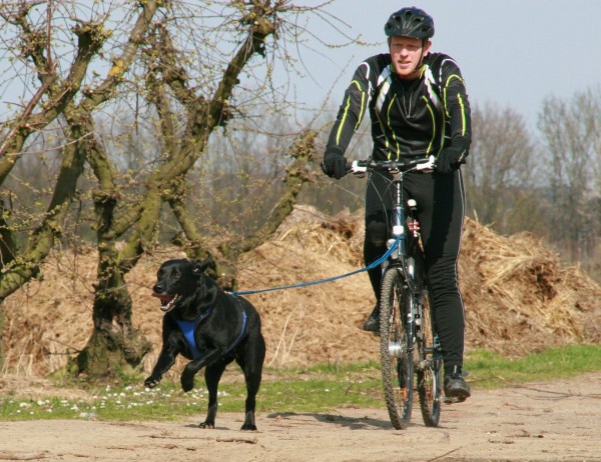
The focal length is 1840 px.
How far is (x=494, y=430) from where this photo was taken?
43.2 ft

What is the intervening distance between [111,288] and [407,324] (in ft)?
27.0

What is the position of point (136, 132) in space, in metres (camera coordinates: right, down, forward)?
(-1.52, -0.91, 17.09)

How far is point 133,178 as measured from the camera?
18.5m

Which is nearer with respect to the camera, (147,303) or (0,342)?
(0,342)

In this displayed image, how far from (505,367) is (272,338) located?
188 inches

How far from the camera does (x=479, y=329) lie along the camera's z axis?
31734mm

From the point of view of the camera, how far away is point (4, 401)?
16656 mm

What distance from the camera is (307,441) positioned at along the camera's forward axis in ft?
33.7

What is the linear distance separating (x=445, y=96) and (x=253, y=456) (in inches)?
114

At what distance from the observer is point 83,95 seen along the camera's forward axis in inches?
658

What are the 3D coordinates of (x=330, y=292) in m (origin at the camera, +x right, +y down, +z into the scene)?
(0.50, 1.05, 31.34)

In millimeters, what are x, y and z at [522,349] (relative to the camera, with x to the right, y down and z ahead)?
(3714, 1987, 30859)

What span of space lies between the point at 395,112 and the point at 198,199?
808 cm

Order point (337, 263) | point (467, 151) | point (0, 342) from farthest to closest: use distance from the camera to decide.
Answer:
point (337, 263), point (0, 342), point (467, 151)

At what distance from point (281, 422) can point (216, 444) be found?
4062mm

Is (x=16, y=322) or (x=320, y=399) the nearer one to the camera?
(x=320, y=399)

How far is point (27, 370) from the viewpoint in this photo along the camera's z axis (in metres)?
23.6

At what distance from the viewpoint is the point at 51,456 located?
888 centimetres

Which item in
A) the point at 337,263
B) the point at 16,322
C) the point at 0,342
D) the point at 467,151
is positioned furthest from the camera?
the point at 337,263

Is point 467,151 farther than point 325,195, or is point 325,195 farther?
point 325,195

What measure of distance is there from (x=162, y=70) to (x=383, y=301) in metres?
7.62

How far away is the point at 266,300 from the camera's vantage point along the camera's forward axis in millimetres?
29875
